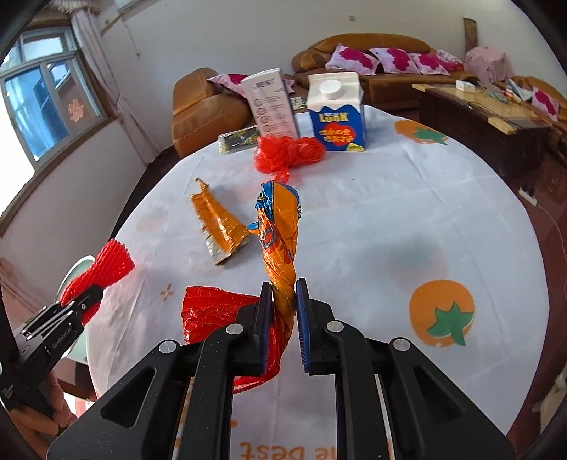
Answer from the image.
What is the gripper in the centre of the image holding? A twisted orange wrapper with blue markings
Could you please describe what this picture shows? A gripper holds a twisted orange wrapper above a white-covered table scattered with cartons and crumpled wrappers, with brown sofas and a window in the background.
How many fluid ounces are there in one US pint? 16 US fluid ounces
Give an estimate of the distance between the white carton @ (275, 103) and the blue milk carton @ (337, 113). In centimetres, please. Digits only. 8.4
Can you tell how far the round table @ (390, 212) is from the camera? In centimetres, please. Digits only. 19.0
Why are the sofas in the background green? They are not green; they are brown.
